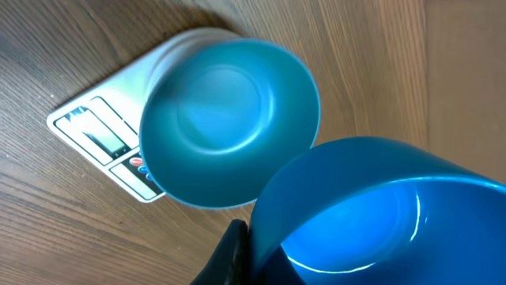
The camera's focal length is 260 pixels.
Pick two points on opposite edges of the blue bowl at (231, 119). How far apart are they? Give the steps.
Physical size ~ 16.5 cm
Edges: (159, 186), (294, 57)
Size in pixels = sqrt((294 - 159)**2 + (186 - 57)**2) = 187 px
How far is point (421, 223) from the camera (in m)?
0.105
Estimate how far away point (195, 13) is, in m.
0.261
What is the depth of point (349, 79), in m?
0.385
